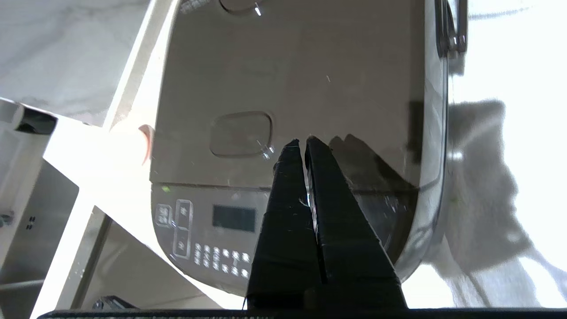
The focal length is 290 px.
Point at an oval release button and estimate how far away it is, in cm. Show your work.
Pixel: (241, 133)
Edge pixels: (240, 158), (241, 112)
Size in the image = √((241 - 240)² + (158 - 112)²) = 46 px
Real size ≈ 3.4 cm
Depth = focal length · real size / size in the image = 290 · 3.4 / 46 = 21.4 cm
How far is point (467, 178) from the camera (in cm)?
26.9
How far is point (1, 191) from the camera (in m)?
0.85
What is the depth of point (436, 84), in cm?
17.0
